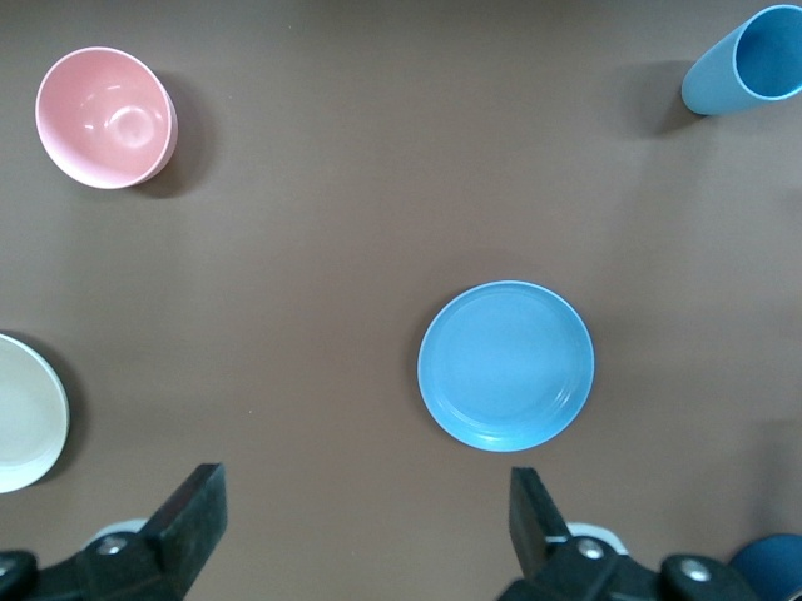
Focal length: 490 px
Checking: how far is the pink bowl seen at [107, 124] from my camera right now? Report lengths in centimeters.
52.3
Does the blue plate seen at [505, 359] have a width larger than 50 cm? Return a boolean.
false
